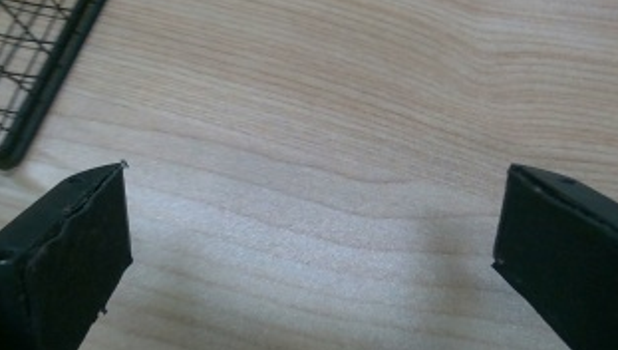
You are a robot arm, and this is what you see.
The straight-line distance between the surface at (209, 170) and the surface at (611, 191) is 4 in.
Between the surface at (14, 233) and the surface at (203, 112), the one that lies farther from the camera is the surface at (203, 112).
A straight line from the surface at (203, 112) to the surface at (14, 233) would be 3 in long.
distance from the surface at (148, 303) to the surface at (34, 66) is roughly 3 in
